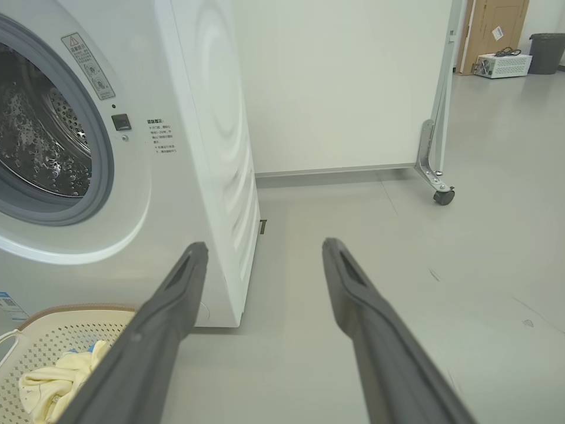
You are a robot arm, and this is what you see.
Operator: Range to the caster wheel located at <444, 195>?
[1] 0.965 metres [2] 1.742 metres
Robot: 1
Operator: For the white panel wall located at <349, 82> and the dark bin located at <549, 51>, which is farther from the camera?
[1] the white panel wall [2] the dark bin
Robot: 2
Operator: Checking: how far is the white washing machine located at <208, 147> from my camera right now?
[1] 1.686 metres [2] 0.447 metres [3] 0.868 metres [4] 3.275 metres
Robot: 2
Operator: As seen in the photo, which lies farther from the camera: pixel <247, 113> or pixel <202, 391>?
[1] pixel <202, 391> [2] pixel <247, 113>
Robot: 2
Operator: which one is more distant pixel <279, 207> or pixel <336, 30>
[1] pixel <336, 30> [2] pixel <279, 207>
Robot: 2
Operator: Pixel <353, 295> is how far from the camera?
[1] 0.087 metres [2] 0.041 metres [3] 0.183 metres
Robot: 1
